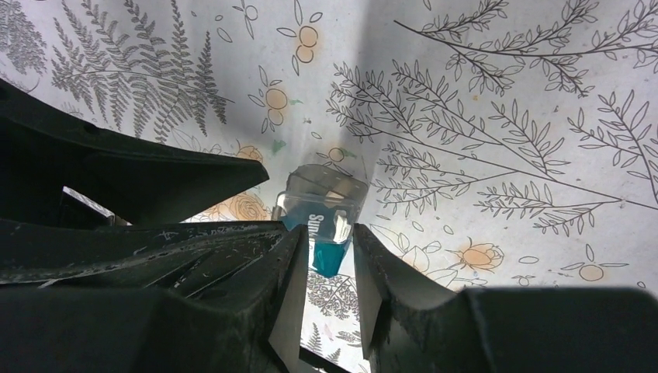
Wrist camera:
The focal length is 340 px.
Point column 111, row 233 has a depth from the camera of 118 millimeters.
The distance separating point column 19, row 92 and point column 370, row 301 is roughly 157 millimeters.
Straight-line distance, point column 111, row 233 to point column 191, row 284: 37 millimeters.
Between point column 334, row 79 and point column 370, row 301, the greater distance from the camera belongs to point column 334, row 79.
The actual distance between point column 164, row 97 and point column 334, row 79 is close to 117 millimeters.
The distance between the lens and point column 598, row 31 is 114 millimeters.
